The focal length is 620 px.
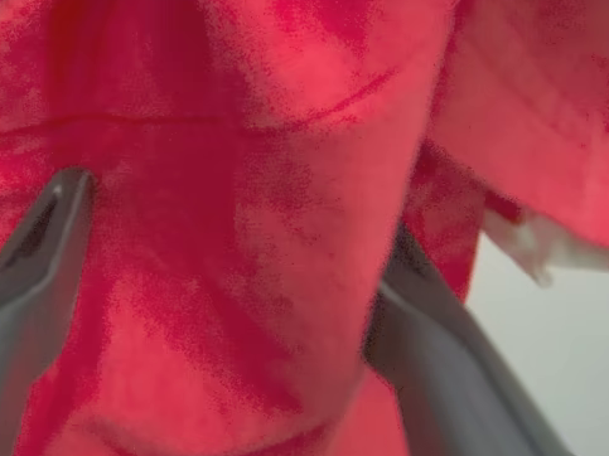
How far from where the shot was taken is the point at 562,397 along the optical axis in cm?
70.4

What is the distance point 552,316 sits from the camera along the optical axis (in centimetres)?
67.2

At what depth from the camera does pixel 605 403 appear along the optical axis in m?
0.683

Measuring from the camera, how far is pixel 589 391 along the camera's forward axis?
2.252ft
